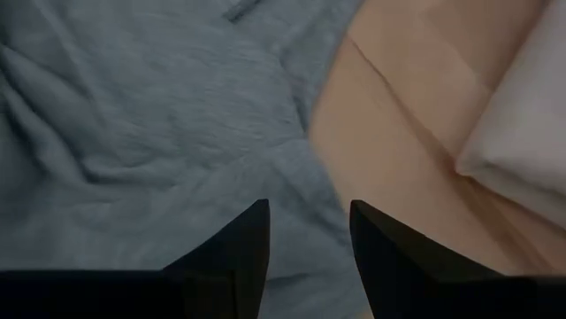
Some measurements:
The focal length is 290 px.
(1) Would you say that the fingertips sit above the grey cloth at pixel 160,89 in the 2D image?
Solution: no
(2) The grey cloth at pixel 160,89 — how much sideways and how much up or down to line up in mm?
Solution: left: 86 mm and up: 35 mm
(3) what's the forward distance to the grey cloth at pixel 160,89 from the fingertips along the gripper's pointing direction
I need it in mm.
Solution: 83 mm
